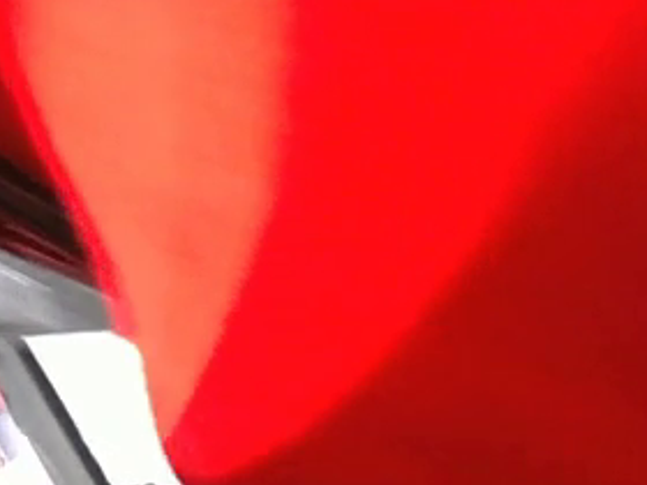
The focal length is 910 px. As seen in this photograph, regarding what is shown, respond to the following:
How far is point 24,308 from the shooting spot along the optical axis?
147 mm

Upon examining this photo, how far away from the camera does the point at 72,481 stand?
336 mm

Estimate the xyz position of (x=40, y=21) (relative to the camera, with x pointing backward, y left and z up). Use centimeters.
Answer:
(-12.0, 3.8, 2.9)

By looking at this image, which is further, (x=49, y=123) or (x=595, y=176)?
(x=49, y=123)

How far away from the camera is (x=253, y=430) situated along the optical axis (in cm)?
12.5

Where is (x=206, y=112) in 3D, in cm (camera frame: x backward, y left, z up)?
(-10.5, 1.3, 1.5)

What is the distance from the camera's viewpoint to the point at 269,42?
0.094 meters

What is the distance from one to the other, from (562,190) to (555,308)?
12mm

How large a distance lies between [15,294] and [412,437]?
73mm

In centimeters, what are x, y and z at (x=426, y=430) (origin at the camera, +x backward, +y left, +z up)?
(-10.4, -1.2, -2.2)

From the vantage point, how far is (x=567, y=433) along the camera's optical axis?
0.301 ft

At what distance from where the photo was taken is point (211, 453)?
133 millimetres

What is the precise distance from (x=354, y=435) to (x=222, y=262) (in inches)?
1.07

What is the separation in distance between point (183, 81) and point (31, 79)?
0.116 feet

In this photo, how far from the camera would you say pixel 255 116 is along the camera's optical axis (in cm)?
10.0

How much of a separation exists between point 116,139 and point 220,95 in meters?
0.023

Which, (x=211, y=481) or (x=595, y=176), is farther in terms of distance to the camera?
(x=211, y=481)

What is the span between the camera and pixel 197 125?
0.349 ft

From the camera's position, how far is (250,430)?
125mm

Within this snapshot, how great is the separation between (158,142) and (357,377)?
37 mm
